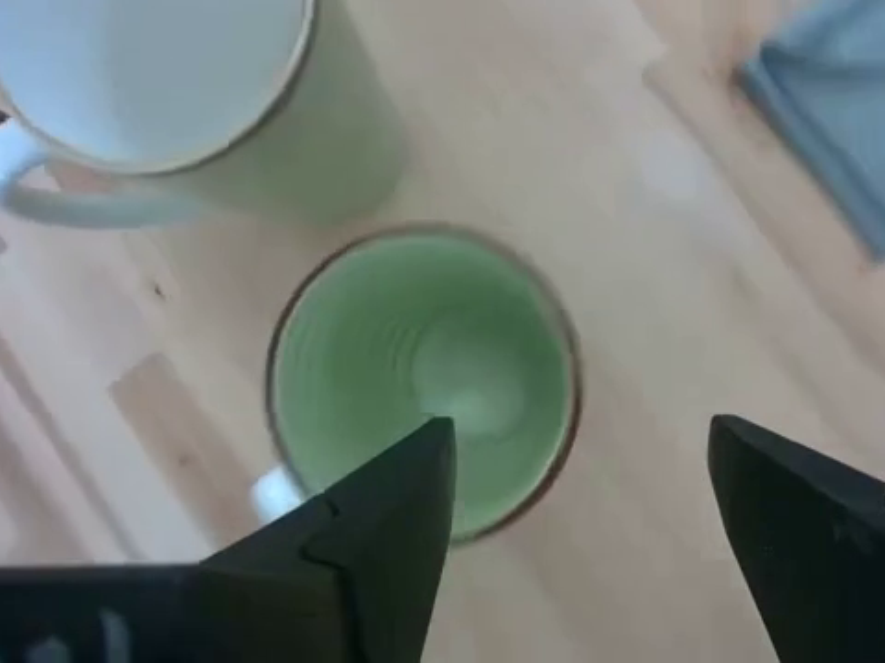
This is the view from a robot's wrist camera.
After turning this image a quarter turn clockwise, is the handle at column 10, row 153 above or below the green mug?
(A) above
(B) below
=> A
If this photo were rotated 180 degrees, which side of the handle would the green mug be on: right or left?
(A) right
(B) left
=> B
